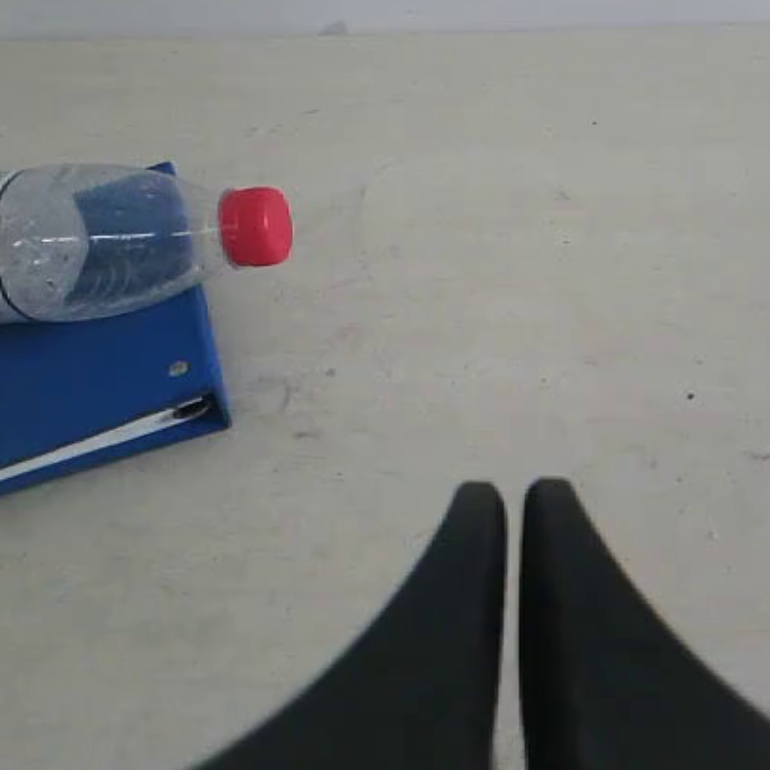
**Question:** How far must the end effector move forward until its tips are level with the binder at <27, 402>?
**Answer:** 22.6 centimeters.

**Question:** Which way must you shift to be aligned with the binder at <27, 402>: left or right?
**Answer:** Left.

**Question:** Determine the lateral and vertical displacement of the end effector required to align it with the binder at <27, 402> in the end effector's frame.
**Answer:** Left: 18.8 centimeters / down: 9.2 centimeters.

